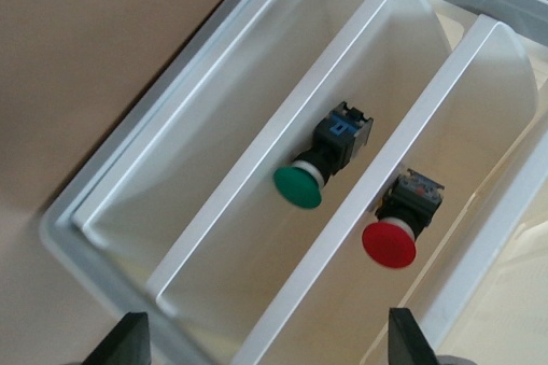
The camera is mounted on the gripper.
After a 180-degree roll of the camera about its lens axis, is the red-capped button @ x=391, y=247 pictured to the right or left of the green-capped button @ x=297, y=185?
Left.

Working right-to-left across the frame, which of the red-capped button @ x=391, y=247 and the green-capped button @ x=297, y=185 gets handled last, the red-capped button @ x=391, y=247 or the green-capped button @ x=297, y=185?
The green-capped button.

